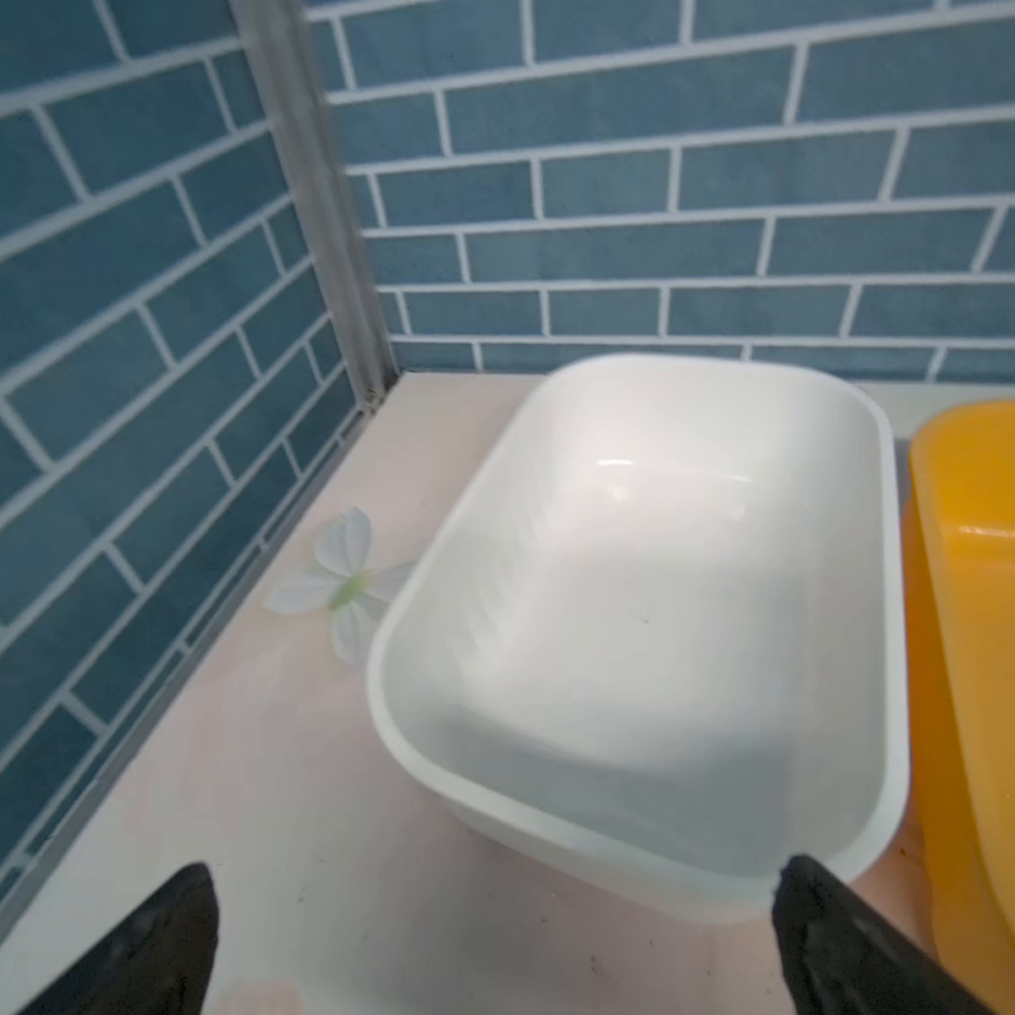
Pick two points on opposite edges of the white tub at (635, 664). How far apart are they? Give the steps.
Physical span ≈ 17.2 cm
Opposite edges: (375, 638), (902, 638)
Span in pixels = 902 - 375 = 527 px
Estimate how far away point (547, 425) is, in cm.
31.2
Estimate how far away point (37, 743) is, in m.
0.278
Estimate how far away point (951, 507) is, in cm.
27.2
